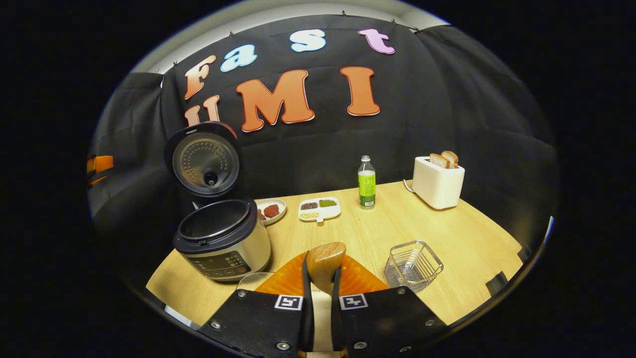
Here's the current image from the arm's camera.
<question>Estimate depth: the wooden table at <447, 233>. Answer in centimetres.</question>
<answer>The range from the camera to the wooden table at <447, 233> is 32.0 centimetres.</answer>
<question>Less than 10 centimetres between the lens and the rice cooker at <224, 241>?</question>
<answer>nope</answer>
<question>Determine whether the white toaster at <437, 182> is positioned farther from the camera than the small plate at <281, 208>.</question>
<answer>nope</answer>
<question>Measured from the camera, is point <263, 165> farther than the green bottle at <366, 186>?</question>
<answer>yep</answer>
<question>the camera and the divided dish at <319, 209> more than 150 centimetres apart?</question>
<answer>nope</answer>
<question>distance from the green bottle at <366, 186> to the small plate at <281, 208>? Answer in centimetres.</question>
<answer>The green bottle at <366, 186> and the small plate at <281, 208> are 36.6 centimetres apart.</answer>
<question>Find the distance between point <282, 118> and the camera. Answer in centimetres.</question>
<answer>Along the camera's viewing axis, point <282, 118> is 69.6 centimetres out.</answer>
<question>Is point <453, 195> at less than 80 centimetres from the camera?</question>
<answer>yep</answer>
